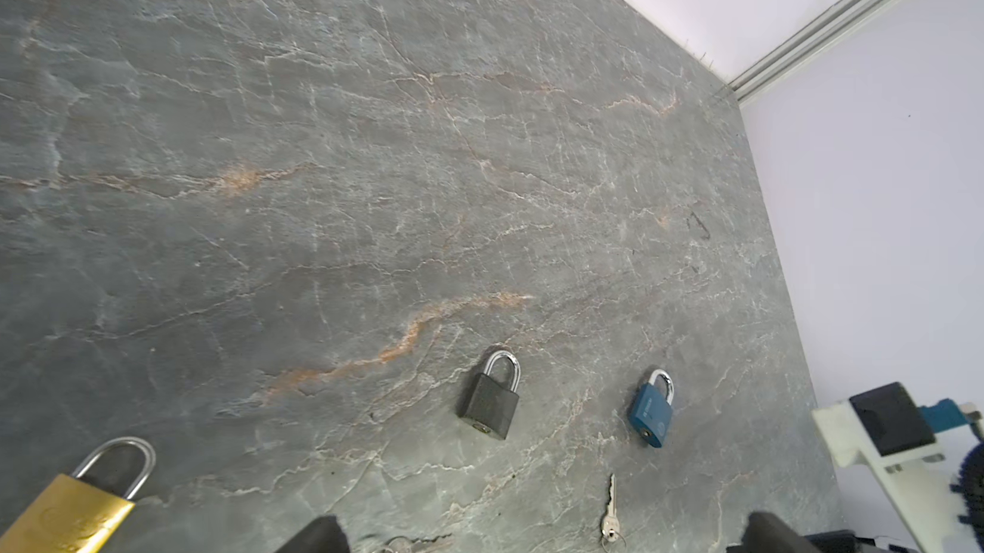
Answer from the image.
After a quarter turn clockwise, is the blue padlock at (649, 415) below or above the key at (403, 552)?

Below

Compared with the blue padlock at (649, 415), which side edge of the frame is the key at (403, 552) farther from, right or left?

Right

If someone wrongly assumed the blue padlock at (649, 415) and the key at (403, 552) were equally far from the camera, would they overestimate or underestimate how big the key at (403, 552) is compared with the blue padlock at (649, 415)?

Overestimate

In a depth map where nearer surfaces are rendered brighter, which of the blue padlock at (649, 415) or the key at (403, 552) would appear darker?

The blue padlock

